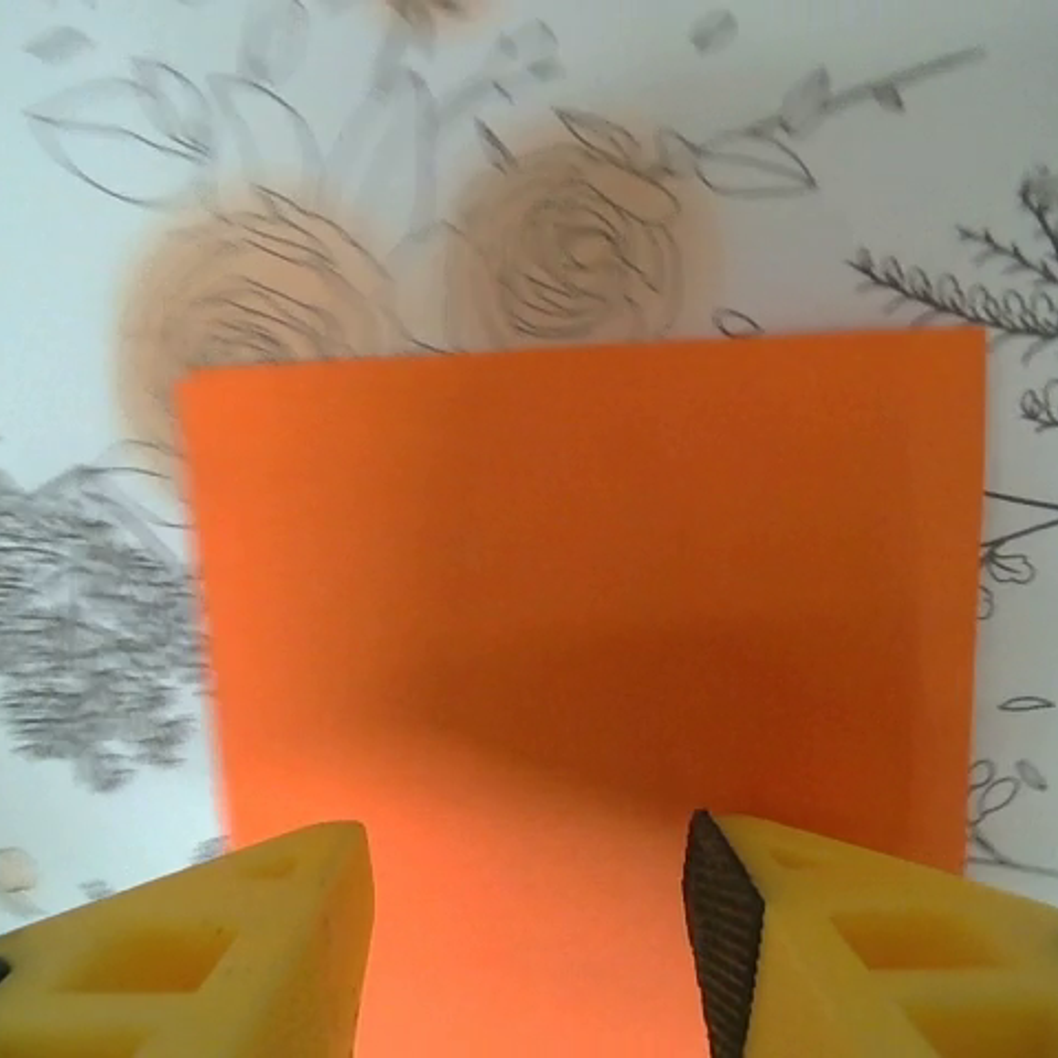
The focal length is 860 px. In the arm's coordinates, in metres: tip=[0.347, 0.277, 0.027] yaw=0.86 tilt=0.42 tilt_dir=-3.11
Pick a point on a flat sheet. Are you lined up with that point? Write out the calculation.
Flat sheet: at (585, 574)
Spot straight below the gripper: (566, 801)
Gap right in the picture ≈ 0.003 m
Gap up in the picture ≈ 0.029 m
Picture right, in the arm's axes = (cos(yaw), sin(yaw)) = (cos(0.86), sin(0.86)) = (0.652, 0.758)
Picture up, in the arm's axes = (-sin(yaw), cos(yaw)) = (-0.758, 0.652)
Move = gap right × picture right + gap up × picture up = 0.003 × (0.652, 0.758) + 0.029 × (-0.758, 0.652) = (-0.020, 0.021) m
Target = tip + move = (0.347, 0.277) + (-0.020, 0.021) = (0.327, 0.298) m
Distance to move = √((-0.020)² + 0.021²) = 0.029 m
Lined up (within 0.02 m)? 0.029 ≥ 0.02, so no
